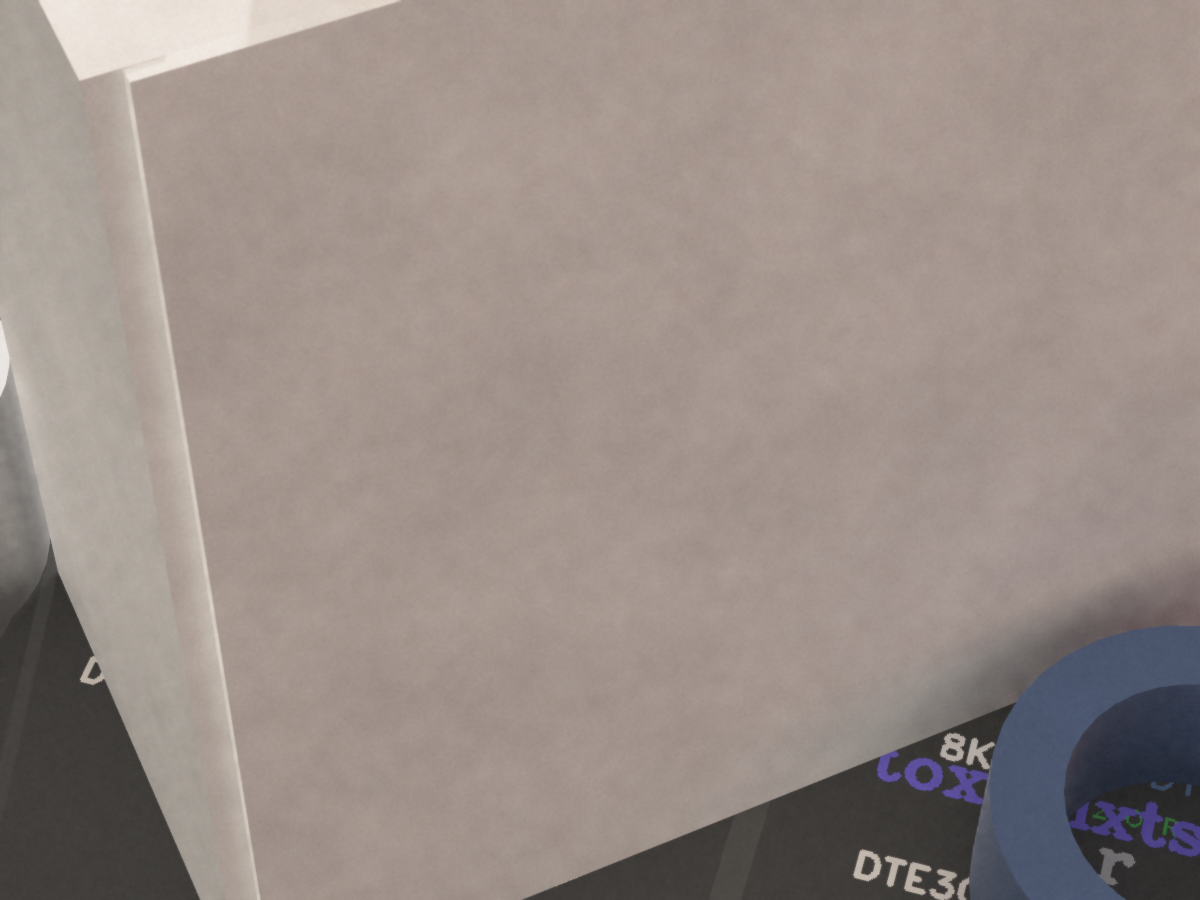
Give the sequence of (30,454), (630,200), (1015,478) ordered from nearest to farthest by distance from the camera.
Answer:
(630,200)
(1015,478)
(30,454)

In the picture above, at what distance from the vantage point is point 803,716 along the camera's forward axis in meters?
0.77

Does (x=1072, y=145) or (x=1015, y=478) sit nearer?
(x=1072, y=145)

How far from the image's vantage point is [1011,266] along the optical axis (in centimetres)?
66.2

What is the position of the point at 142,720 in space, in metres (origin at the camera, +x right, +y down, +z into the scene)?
(-0.122, 0.072, 0.763)

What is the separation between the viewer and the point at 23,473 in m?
0.81

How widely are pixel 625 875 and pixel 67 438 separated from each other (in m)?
0.20

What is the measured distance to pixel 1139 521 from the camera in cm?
77.5

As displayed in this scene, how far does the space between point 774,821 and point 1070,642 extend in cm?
9.8

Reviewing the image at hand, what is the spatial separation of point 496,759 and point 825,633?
0.306 feet

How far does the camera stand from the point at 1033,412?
0.71 metres

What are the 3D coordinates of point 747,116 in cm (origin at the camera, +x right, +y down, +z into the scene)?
(3.0, -6.8, 58.2)

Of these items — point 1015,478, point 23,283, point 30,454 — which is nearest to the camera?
point 23,283

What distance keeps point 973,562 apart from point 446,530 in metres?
0.17

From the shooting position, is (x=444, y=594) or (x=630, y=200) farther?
(x=444, y=594)

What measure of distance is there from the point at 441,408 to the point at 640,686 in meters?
0.14

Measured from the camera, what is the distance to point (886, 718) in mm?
794

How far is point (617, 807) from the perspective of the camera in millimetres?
764

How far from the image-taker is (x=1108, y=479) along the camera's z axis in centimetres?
75.2

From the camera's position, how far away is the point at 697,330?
627mm

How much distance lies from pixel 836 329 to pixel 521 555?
8.9 centimetres

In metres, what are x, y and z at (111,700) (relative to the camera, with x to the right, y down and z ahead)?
(-0.139, 0.071, 0.818)

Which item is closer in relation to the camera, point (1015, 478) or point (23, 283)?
point (23, 283)
